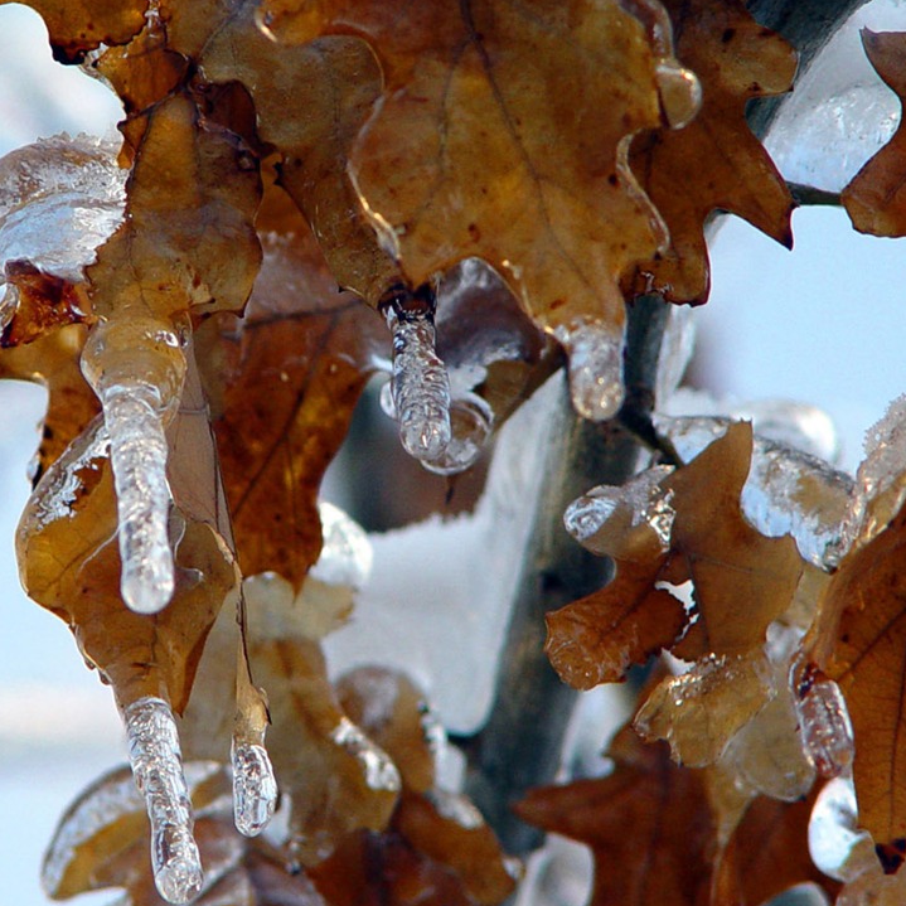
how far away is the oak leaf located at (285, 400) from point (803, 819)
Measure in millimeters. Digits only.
136
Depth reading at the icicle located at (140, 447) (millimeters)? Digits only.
332
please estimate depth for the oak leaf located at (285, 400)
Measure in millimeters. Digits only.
414
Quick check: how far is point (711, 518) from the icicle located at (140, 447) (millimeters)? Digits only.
111
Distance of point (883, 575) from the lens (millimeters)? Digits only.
366
